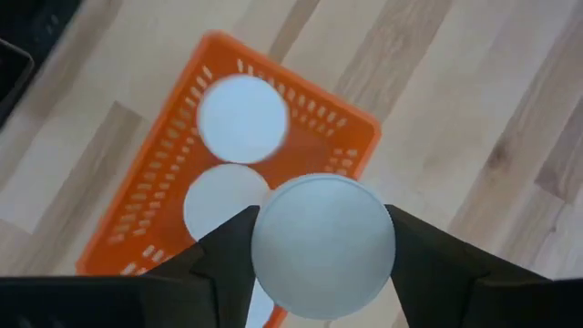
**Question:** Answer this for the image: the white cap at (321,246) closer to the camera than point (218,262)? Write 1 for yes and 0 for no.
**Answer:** 0

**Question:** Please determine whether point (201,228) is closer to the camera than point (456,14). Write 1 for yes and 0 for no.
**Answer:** 1

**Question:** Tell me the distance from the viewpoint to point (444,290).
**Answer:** It's about 6.6 centimetres away.

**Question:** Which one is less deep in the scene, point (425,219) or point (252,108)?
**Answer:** Should be point (252,108).

